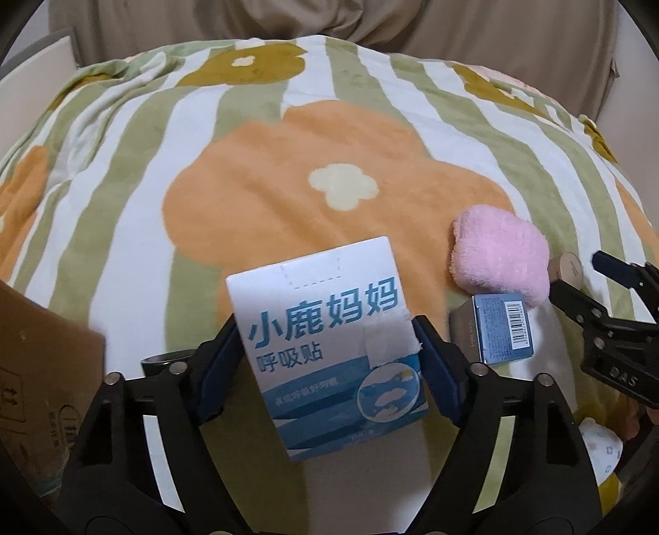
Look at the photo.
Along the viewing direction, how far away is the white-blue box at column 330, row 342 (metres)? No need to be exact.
0.09 m
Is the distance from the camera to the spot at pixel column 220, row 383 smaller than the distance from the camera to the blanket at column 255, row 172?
yep
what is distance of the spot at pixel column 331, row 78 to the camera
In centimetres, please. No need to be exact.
32 cm
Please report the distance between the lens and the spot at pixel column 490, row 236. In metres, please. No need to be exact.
0.12 m
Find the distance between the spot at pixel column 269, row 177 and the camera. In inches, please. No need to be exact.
7 in
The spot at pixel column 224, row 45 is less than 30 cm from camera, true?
nope
